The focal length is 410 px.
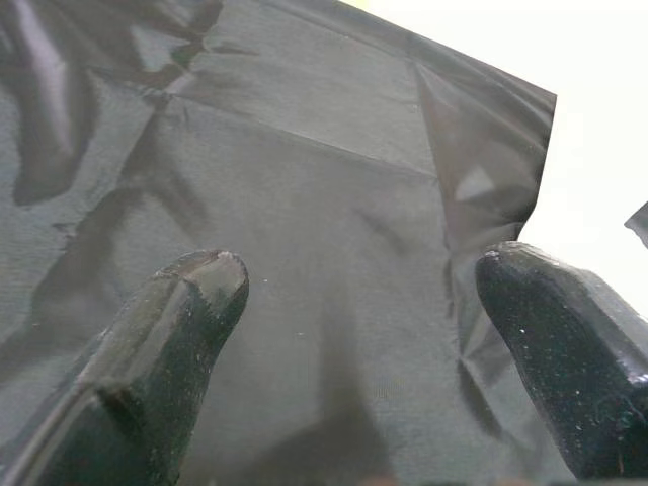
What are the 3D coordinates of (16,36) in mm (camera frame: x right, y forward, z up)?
(-211, 274, 143)

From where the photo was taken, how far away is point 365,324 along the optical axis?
0.686 ft

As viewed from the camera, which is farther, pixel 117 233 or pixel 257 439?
pixel 117 233

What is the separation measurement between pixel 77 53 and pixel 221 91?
0.10 m

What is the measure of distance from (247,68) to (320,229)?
0.18 m

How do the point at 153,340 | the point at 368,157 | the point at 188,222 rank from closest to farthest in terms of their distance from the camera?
the point at 153,340 < the point at 188,222 < the point at 368,157

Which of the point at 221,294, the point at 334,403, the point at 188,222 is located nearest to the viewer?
the point at 221,294

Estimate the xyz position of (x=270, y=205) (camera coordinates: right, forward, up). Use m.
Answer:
(-0.035, 0.246, 0.025)

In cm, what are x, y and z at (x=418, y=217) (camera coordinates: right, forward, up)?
(6.1, 28.1, 2.1)

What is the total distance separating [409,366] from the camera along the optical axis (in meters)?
0.20

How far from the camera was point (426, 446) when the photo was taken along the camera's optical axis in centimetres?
17.8

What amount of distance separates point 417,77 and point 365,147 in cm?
17.7

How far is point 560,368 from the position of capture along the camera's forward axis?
0.236ft

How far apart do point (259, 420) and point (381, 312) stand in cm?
8.3

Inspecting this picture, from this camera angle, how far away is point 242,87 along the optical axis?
31.9 centimetres

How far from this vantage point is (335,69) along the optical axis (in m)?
0.39

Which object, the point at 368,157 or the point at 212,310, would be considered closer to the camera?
the point at 212,310

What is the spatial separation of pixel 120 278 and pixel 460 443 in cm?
17.0

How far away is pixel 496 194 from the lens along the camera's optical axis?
13.25 inches

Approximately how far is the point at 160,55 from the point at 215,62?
0.04 meters

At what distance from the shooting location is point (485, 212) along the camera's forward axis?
315 millimetres

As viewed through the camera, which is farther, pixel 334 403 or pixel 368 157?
pixel 368 157

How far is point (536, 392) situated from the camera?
0.266 ft
